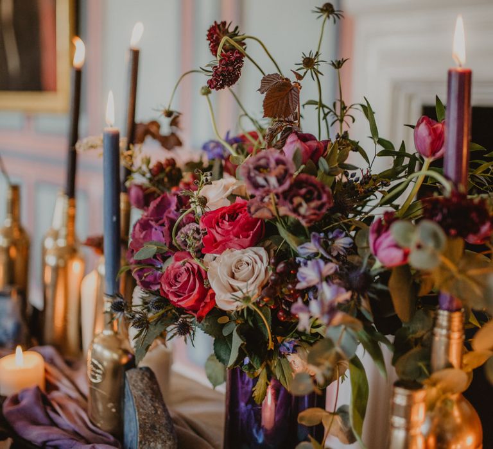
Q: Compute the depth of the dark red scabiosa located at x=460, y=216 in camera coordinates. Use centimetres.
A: Roughly 72.9 cm.
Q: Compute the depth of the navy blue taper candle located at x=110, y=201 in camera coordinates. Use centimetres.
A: Roughly 104.4 cm.
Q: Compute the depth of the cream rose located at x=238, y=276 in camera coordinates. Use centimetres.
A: Roughly 84.6 cm.
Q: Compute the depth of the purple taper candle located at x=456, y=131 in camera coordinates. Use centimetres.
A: Roughly 75.7 cm.
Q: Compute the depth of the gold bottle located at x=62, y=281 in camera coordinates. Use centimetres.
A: Roughly 132.3 cm.
